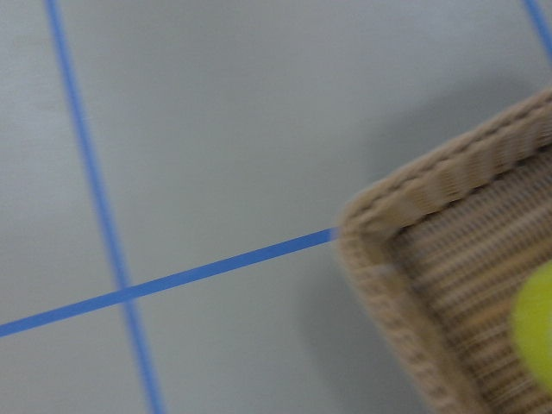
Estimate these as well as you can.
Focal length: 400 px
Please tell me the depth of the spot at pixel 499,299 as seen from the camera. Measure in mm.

299 millimeters

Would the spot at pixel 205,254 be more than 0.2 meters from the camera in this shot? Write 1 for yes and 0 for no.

1

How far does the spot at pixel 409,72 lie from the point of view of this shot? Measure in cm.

33.9 centimeters

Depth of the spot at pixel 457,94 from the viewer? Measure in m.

0.333 meters

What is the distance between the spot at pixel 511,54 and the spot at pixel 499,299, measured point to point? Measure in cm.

20.2 centimeters

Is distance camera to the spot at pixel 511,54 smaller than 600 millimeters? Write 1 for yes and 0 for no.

1

